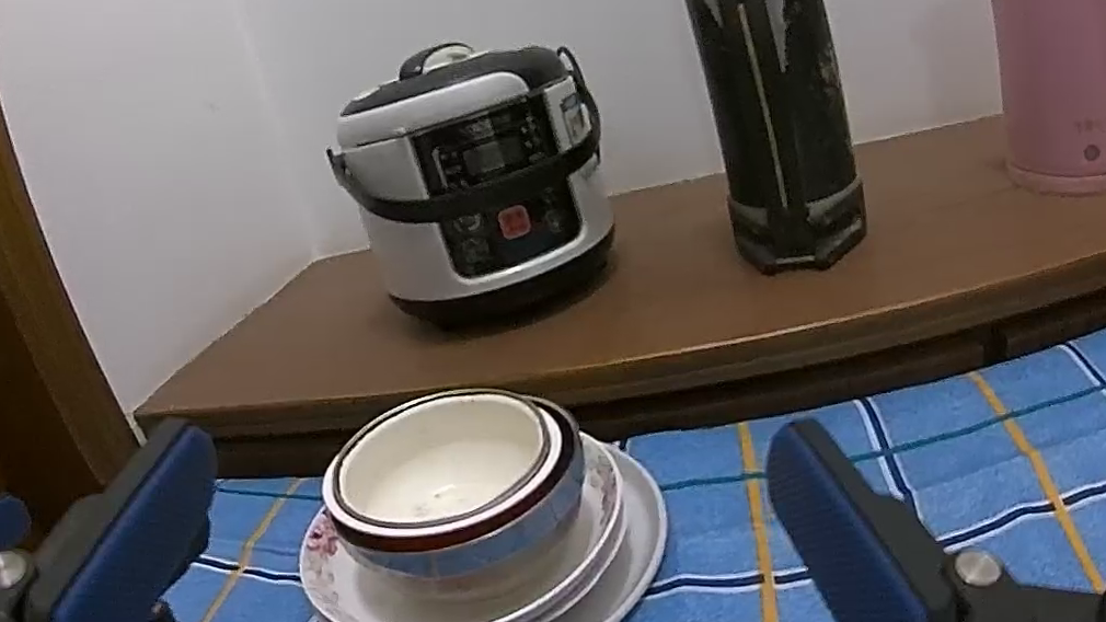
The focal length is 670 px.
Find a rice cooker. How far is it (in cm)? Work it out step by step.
Position in the image: (465, 161)
Endpoints: (427, 49), (534, 304)
Apparent span = sqrt((534 - 427)**2 + (304 - 49)**2) = 277 px
Physical span ~ 21.9 cm
Distance from the camera = focal length * physical span / apparent span = 670 * 21.9 / 277 = 53.0 cm
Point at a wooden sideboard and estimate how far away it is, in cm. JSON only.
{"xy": [971, 269], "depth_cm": 37.1}
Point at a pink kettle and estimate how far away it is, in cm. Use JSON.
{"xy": [1050, 71], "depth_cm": 38.9}
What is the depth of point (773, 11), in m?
0.410
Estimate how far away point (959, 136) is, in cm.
61.6
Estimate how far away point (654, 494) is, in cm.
34.2
